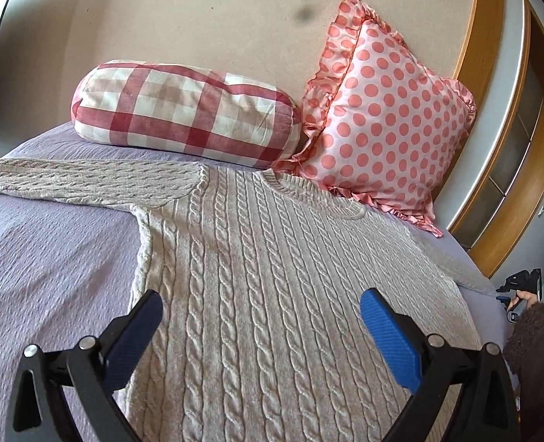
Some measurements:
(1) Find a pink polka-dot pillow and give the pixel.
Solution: <384, 128>
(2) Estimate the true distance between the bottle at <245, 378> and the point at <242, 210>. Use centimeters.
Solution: Can't see any bottle.
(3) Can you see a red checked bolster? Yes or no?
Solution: Yes.
